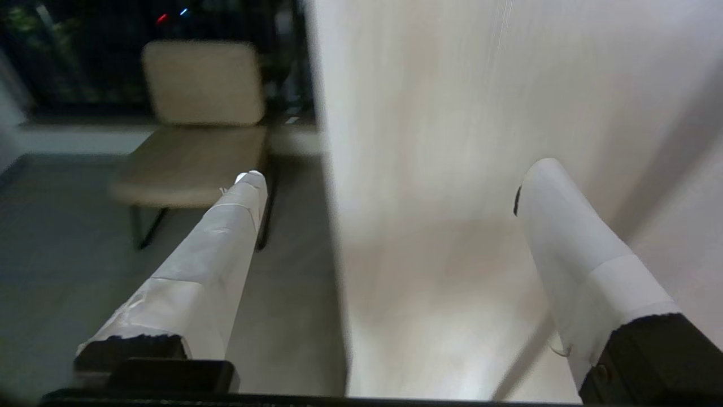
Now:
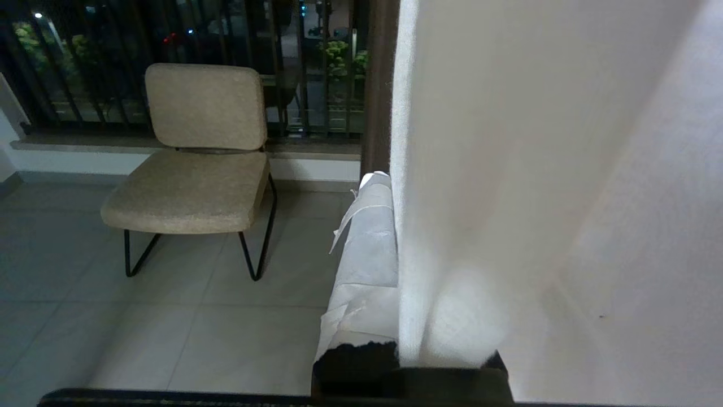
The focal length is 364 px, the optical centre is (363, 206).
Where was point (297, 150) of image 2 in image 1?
[296, 125]
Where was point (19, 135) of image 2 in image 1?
[23, 118]
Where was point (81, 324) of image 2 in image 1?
[97, 294]
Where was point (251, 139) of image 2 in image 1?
[249, 113]
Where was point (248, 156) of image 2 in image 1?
[247, 131]
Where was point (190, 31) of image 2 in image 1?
[184, 10]
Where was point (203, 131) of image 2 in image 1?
[202, 108]
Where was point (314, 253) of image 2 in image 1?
[314, 223]
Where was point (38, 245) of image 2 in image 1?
[50, 223]
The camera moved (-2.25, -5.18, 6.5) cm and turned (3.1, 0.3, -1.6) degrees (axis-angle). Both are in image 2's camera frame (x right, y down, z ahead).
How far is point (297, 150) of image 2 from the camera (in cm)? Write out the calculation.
Same point in image 1: (296, 125)
Lens distortion: small
Corrected for the turn = (296, 125) rotated by (-3.1, -0.3, 1.6) degrees = (297, 144)
Parallax in y = 144 − 150 = -6 px, too small to triangulate
Estimated depth ≈ 214.8 cm
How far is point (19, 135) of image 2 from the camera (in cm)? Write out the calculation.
Same point in image 1: (23, 118)
Lens distortion: small
Corrected for the turn = (23, 118) rotated by (-3.1, -0.3, 1.6) degrees = (26, 129)
Parallax in x = 26 − 19 = 7 px, too small to triangulate
Estimated depth ≈ 206.2 cm
